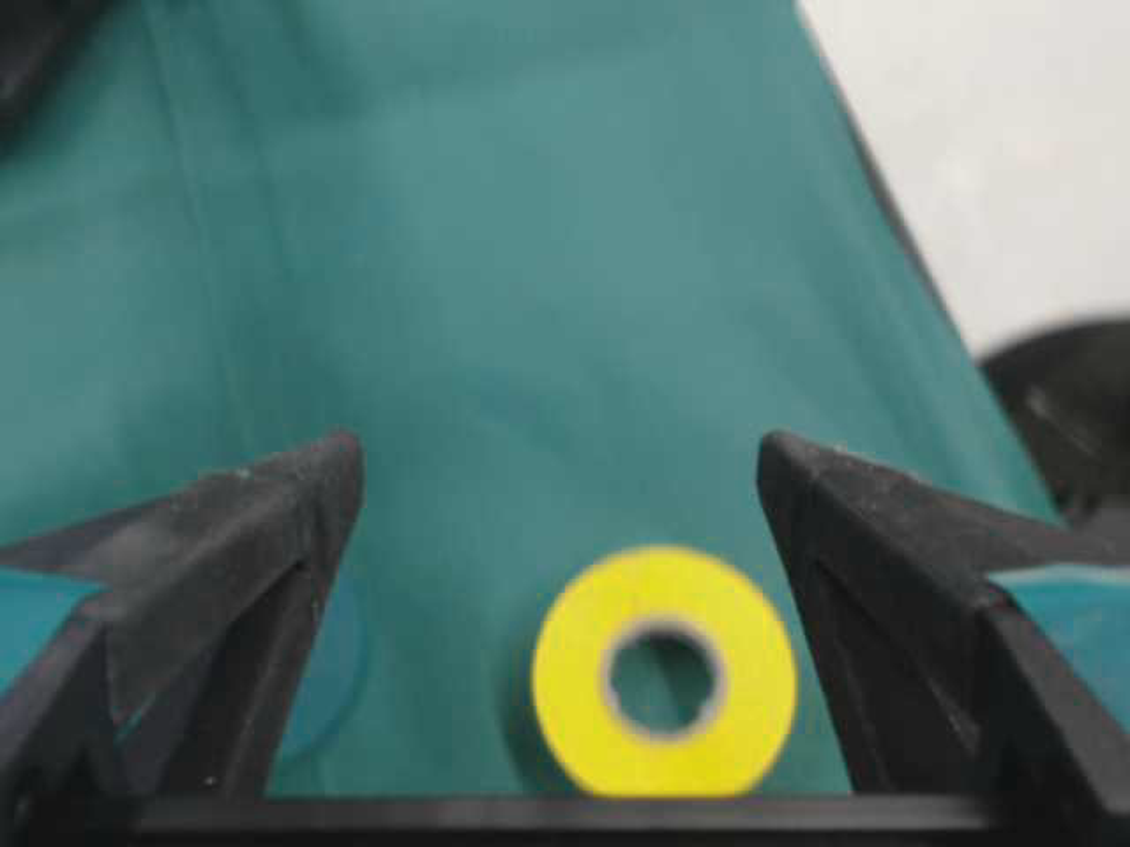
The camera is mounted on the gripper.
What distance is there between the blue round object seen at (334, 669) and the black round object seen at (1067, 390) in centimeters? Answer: A string stretched from the blue round object seen at (334, 669) to the black round object seen at (1067, 390) would measure 51.9 cm.
